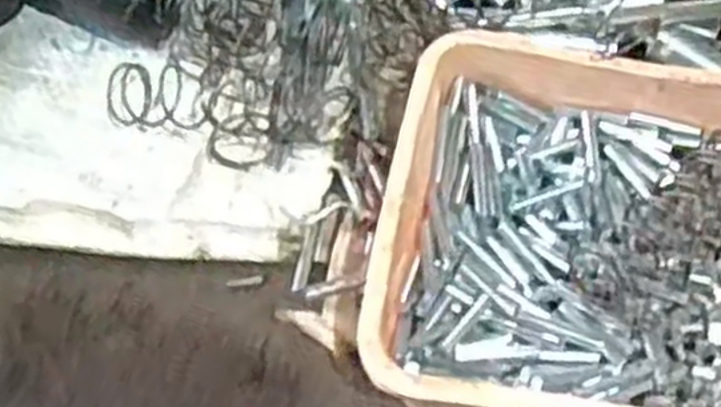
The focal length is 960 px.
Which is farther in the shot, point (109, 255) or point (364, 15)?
point (364, 15)

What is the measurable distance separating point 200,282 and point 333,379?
60 millimetres

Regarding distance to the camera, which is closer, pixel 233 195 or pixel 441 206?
pixel 441 206

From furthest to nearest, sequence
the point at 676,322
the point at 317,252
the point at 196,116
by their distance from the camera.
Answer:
the point at 196,116 → the point at 317,252 → the point at 676,322

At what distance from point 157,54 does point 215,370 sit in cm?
14.3

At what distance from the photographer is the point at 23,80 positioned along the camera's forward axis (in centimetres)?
39.8

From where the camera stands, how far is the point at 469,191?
0.332 metres

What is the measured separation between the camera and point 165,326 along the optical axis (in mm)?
337

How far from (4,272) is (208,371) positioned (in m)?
0.082

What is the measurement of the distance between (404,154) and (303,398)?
8.8cm

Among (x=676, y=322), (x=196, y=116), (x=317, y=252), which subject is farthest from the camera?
(x=196, y=116)

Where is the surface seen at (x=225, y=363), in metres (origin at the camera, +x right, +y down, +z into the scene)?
(-0.045, 0.054, 0.328)

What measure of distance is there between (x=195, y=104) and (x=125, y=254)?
0.069m

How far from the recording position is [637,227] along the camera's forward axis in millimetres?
329

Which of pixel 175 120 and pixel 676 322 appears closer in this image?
pixel 676 322

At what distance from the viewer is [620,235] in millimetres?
328

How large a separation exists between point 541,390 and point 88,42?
237 millimetres

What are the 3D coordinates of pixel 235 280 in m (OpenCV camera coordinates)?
(-0.044, 0.027, 0.343)

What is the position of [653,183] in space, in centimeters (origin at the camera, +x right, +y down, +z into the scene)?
(10.5, -0.7, 33.6)

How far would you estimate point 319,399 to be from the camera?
322 mm

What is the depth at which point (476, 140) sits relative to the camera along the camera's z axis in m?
0.343

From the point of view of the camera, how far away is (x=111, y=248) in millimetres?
349

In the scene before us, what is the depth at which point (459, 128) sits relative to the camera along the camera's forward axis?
1.126 ft
